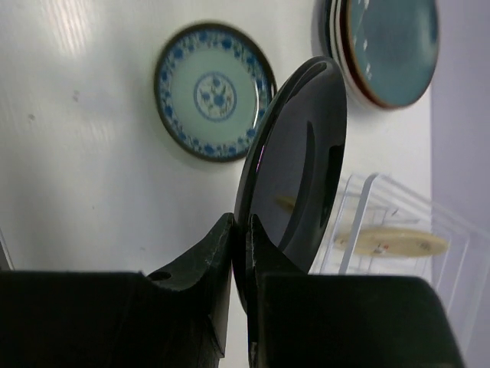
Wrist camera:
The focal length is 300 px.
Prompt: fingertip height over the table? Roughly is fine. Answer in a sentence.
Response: I'd estimate 0.20 m.

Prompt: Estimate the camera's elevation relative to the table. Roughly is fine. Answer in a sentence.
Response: The camera is at 0.32 m.

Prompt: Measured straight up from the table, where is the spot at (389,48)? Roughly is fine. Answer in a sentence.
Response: It's 0.04 m up.

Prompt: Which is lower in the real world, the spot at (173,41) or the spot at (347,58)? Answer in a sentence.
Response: It's the spot at (173,41).

